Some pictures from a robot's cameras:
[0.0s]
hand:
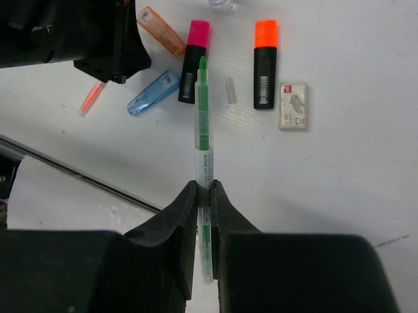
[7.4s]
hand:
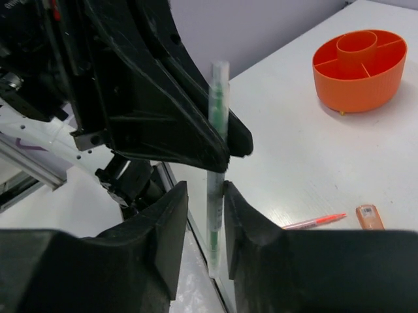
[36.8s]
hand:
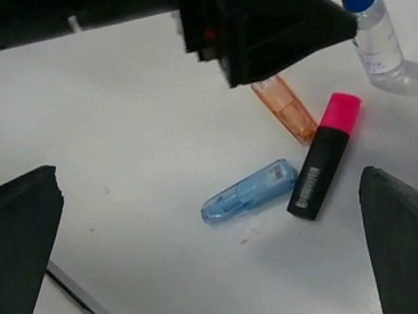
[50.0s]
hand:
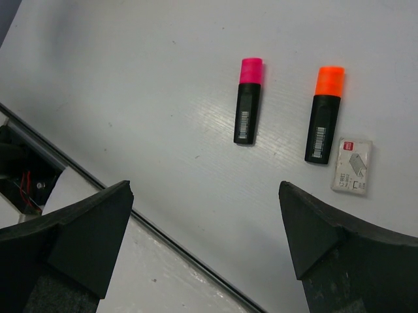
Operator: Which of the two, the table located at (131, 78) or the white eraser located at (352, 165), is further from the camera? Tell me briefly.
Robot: The table lies farther out.
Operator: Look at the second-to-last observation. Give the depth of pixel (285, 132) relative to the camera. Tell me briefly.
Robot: Roughly 44.3 cm.
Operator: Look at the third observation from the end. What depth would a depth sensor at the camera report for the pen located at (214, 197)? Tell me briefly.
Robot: I'd estimate 14.7 cm.
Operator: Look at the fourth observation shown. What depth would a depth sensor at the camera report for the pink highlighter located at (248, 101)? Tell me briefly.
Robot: Estimated at 30.4 cm.
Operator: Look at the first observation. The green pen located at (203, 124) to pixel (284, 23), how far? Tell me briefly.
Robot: Just about 25.1 cm.
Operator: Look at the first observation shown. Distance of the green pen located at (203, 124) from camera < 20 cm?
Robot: Yes
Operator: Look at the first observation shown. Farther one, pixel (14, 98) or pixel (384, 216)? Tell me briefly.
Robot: Pixel (14, 98) is deeper.
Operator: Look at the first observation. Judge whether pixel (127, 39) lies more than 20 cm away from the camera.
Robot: Yes
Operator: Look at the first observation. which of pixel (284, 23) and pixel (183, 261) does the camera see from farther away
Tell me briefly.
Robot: Pixel (284, 23) is the farther one.
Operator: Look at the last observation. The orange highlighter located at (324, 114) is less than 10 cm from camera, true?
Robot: No
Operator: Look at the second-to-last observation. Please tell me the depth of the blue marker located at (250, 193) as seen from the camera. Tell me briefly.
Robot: Depth: 41.7 cm.
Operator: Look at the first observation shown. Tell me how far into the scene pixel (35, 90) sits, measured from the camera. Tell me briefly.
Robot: Its depth is about 40.6 cm.
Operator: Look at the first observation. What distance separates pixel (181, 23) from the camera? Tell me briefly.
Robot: Its depth is about 34.3 cm.
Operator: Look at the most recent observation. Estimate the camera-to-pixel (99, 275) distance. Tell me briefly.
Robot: Around 10.9 cm.
